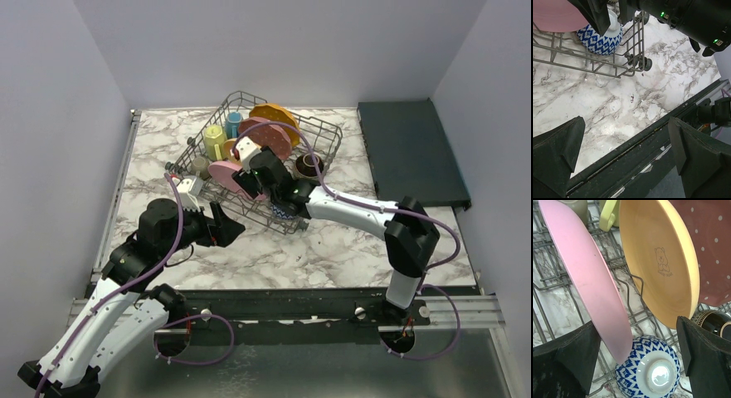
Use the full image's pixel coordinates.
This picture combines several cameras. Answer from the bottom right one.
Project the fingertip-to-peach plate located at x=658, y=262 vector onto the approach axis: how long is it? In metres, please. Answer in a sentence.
The remaining forward travel before the fingers are even with the peach plate located at x=658, y=262 is 0.119 m.
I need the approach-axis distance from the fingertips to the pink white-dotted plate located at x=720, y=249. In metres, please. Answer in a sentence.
Looking down the gripper's axis, the fingertips are behind the pink white-dotted plate located at x=720, y=249 by 0.134 m.
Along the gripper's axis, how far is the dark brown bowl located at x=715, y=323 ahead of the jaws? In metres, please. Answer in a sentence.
Projected onto the approach axis, the distance from the fingertips to the dark brown bowl located at x=715, y=323 comes to 0.078 m.
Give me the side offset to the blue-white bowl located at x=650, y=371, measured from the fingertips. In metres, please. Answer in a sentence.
Seen from the wrist camera, the blue-white bowl located at x=650, y=371 is offset from the fingertips by 0.010 m to the right.
